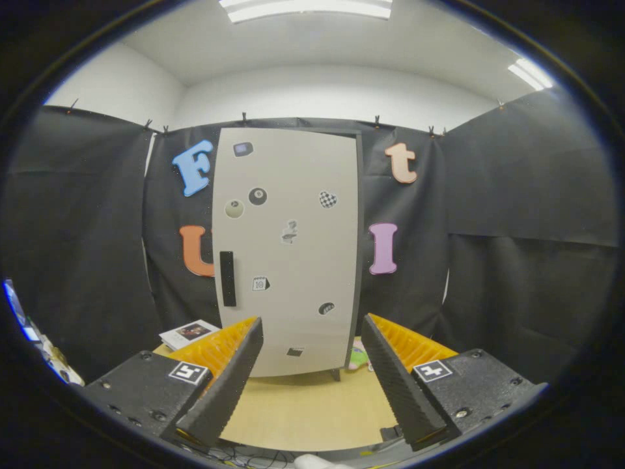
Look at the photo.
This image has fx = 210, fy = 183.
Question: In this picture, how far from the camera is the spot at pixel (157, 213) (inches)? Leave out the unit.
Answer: 38.7

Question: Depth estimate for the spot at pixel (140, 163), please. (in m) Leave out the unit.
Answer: 0.854

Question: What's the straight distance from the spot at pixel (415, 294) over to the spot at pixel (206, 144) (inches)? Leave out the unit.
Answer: 62.7

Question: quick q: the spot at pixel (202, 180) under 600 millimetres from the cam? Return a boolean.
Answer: false

